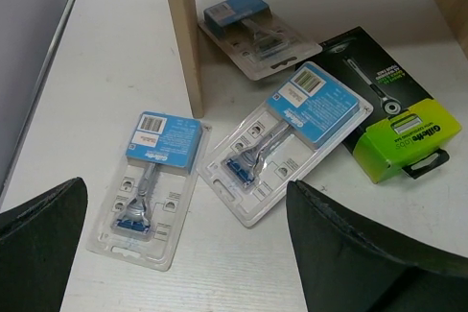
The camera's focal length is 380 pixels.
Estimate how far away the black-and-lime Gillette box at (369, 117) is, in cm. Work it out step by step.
Physical span: about 10.8 cm
Opposite edges: (344, 142), (410, 77)
Apparent span = sqrt((410 - 344)^2 + (142 - 77)^2) = 93 px
Depth = focal length * physical span / apparent span = 380 * 10.8 / 93 = 44.1 cm
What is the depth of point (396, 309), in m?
0.068
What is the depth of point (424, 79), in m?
0.507
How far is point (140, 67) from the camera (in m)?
0.573
